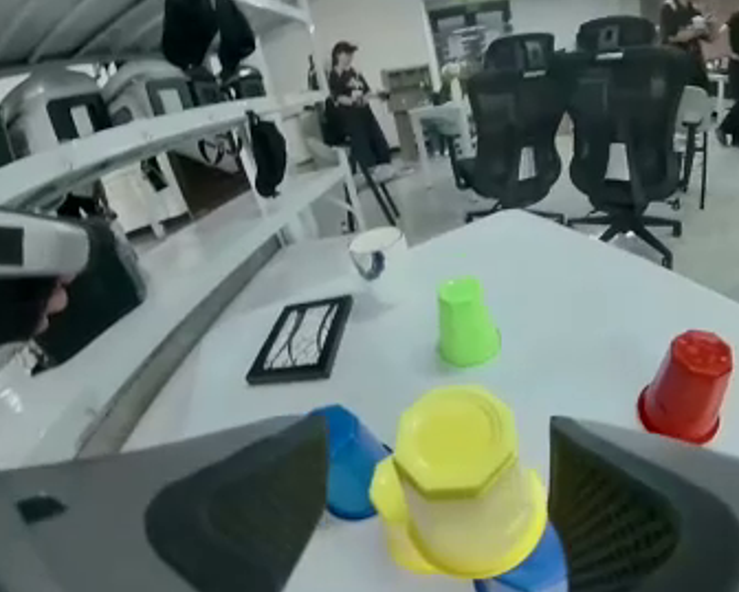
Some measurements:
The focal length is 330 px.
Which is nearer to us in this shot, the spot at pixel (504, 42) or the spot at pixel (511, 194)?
The spot at pixel (504, 42), it seems.
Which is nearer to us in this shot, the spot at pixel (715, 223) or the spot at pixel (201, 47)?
The spot at pixel (201, 47), it seems.
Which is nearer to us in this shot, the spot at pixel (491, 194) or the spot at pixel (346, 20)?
The spot at pixel (491, 194), it seems.
